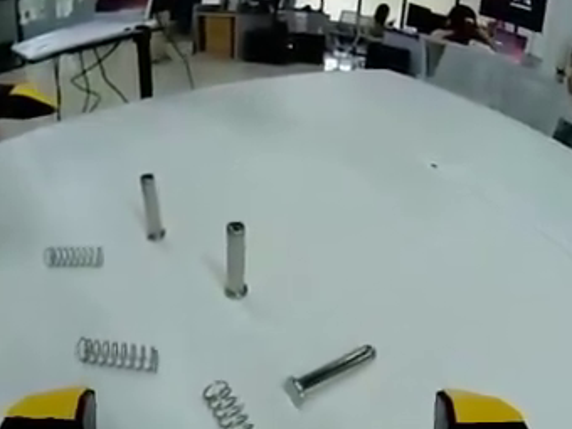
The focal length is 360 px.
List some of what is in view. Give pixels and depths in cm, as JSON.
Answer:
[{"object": "spring", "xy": [236, 424], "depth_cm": 16.6}]

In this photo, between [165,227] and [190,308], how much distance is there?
10.1cm

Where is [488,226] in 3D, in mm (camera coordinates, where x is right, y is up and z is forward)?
(232, -9, 361)

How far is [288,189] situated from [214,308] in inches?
7.15

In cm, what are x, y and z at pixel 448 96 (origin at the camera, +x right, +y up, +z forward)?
(48.9, 35.7, 95.2)

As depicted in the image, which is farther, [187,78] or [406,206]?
[187,78]

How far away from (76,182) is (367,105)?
57.1cm

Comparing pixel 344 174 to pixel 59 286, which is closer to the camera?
pixel 59 286

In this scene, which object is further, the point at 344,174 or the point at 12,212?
the point at 344,174

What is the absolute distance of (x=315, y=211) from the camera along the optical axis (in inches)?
13.78

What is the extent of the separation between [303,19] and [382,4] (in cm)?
125.8

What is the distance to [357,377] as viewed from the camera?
0.198 metres

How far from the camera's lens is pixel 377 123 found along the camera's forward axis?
2.022 ft

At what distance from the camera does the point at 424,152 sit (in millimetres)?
525

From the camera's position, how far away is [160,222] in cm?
29.0

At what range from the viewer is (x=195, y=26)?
451.5 cm

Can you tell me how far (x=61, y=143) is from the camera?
1.531 ft

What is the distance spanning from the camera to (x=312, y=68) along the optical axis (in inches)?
170.79
